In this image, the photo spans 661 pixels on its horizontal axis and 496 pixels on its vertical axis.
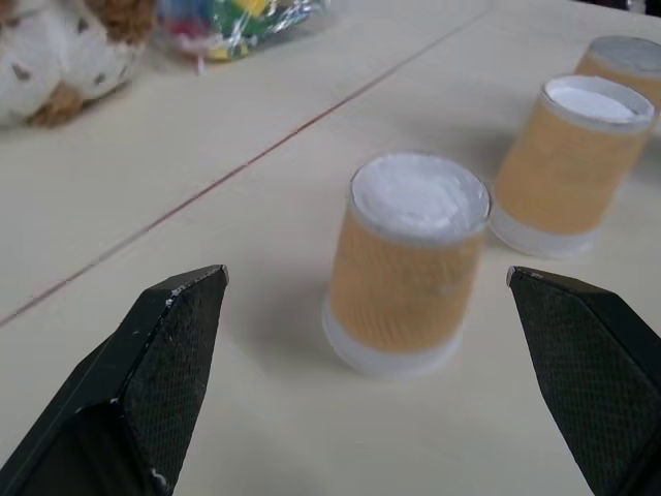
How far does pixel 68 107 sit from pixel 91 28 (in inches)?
2.54

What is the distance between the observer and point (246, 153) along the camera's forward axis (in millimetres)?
321

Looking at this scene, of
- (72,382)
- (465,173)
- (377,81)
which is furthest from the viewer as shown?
(377,81)

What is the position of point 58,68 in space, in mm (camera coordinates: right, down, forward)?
(-204, -136, 305)

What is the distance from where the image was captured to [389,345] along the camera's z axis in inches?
7.45

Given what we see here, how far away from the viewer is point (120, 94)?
1.257 ft

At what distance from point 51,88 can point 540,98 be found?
1.111 ft

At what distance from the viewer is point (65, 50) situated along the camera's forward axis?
1.001ft

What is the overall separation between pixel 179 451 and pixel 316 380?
134 mm

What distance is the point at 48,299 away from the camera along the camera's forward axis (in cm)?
22.8

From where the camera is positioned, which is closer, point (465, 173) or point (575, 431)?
point (575, 431)

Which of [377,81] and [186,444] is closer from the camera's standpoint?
[186,444]

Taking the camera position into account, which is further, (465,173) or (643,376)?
(465,173)

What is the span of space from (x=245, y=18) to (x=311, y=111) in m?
0.137

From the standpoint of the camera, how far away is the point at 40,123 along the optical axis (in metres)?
0.330

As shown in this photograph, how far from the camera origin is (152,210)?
10.89 inches

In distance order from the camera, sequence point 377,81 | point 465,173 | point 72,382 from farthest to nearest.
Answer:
1. point 377,81
2. point 465,173
3. point 72,382

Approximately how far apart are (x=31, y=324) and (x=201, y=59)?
0.303m

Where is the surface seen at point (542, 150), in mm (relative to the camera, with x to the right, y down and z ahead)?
(115, -54, 220)

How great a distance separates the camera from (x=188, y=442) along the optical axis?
0.248 ft

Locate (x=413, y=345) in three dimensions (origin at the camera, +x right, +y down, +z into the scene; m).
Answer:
(0.038, 0.044, 0.189)

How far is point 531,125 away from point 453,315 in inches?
4.80

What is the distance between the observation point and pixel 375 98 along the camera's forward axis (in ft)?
1.245
